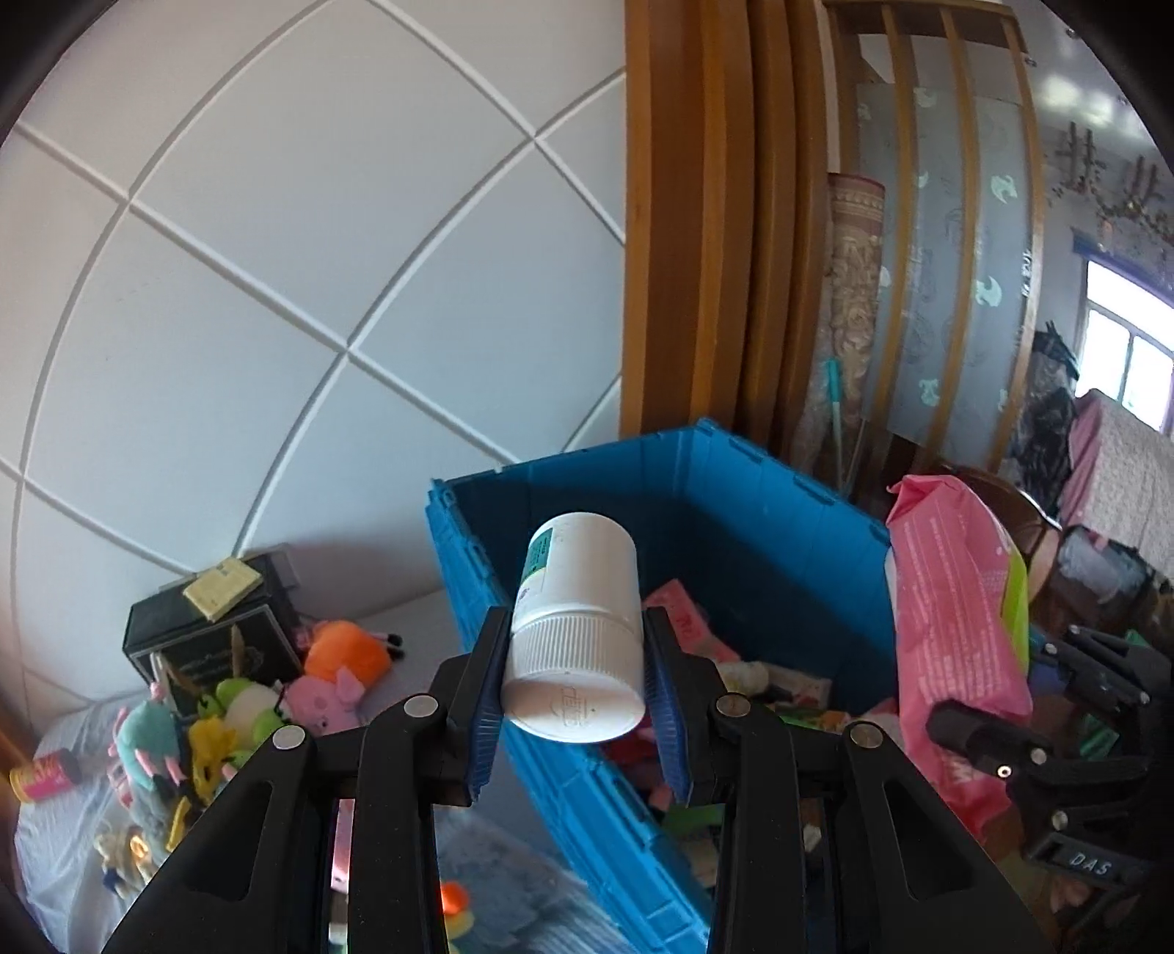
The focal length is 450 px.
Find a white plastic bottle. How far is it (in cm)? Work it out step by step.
Position in the image: (577, 624)
Edges: (511, 630), (643, 626)
Size in pixels = sqrt((643 - 511)^2 + (630 - 626)^2) = 132 px
Real size: about 3.1 cm
Depth = focal length * real size / size in pixels = 450 * 3.1 / 132 = 10.6 cm
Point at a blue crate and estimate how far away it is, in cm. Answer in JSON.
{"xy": [771, 529], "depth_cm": 55.9}
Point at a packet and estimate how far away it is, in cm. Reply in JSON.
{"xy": [954, 630], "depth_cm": 10.5}
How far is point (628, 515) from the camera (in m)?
0.660
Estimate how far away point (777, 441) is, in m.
0.987
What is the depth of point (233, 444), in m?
0.495
